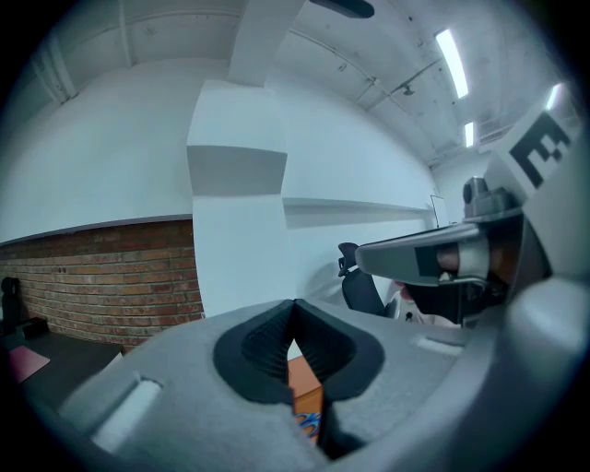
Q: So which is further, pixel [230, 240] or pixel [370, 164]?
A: pixel [370, 164]
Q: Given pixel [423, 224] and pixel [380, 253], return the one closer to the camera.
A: pixel [380, 253]
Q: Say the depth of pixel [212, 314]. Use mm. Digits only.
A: 483
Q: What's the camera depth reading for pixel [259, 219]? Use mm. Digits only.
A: 622
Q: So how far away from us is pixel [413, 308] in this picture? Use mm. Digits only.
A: 502
